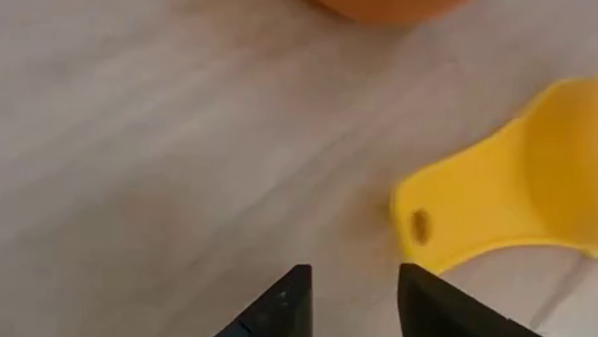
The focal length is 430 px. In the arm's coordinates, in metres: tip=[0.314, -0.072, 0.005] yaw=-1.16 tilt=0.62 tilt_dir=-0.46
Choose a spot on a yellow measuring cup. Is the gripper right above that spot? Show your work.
Yellow measuring cup: at (584, 180)
Going straight down, the gripper lands at: (320, 282)
Offset right in the image ≈ 0.079 m
Offset up in the image ≈ 0.030 m
Image right, in the arm's axes = (cos(yaw), sin(yaw)) = (cos(-1.16), sin(-1.16)) = (0.399, -0.917)
Image up, in the arm's axes = (-sin(yaw), cos(yaw)) = (0.917, 0.399)
Move = offset right * image right + offset up * image up = 0.079 * (0.399, -0.917) + 0.030 * (0.917, 0.399) = (0.059, -0.060) m
Target = tip + move = (0.314, -0.072) + (0.059, -0.060) = (0.373, -0.132) m
Length of the move = sqrt(0.059^2 + (-0.060)^2) = 0.084 m
Lined up (within 0.02 m)? 0.084 >= 0.02, so no
